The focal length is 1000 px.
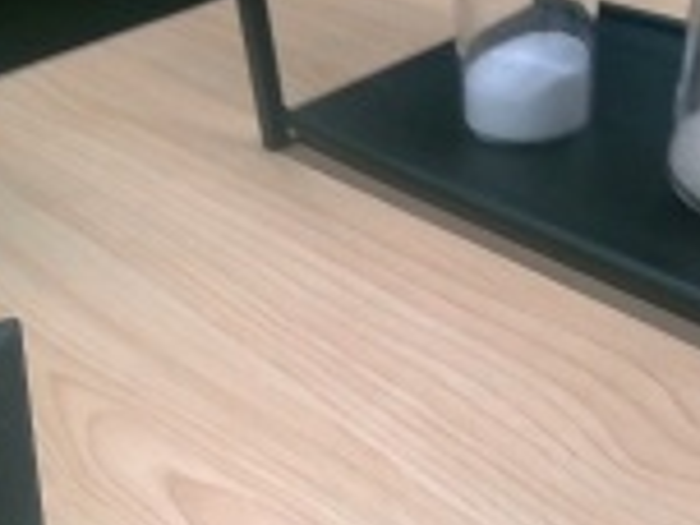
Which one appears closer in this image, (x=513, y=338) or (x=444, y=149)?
(x=513, y=338)

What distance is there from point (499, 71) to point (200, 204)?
6.51 inches

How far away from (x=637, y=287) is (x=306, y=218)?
6.67 inches

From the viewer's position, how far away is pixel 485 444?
1.110 feet

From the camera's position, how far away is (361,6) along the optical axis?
2.487ft

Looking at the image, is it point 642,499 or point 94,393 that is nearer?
point 642,499

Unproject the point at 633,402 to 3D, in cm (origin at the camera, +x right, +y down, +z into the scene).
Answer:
(9.9, 4.9, 34.7)

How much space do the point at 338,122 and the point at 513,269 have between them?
0.15 meters

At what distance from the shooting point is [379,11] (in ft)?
2.42

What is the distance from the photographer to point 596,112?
0.51 metres

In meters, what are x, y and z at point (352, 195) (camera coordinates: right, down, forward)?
(0.002, -0.033, 0.503)

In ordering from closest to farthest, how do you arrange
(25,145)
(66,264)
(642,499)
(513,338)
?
(642,499)
(513,338)
(66,264)
(25,145)

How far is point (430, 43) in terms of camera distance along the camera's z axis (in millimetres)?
670

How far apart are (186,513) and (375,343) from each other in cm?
10.6

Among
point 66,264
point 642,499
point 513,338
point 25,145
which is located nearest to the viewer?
point 642,499

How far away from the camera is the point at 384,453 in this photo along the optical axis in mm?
342

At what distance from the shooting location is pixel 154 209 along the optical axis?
51.7 centimetres

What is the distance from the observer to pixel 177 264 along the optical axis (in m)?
0.47

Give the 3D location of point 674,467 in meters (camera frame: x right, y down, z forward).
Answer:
(0.105, 0.066, 0.317)

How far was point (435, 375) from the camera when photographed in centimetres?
37.5

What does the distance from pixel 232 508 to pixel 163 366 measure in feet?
0.29

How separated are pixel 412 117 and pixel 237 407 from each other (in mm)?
214

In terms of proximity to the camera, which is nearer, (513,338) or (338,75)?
(513,338)
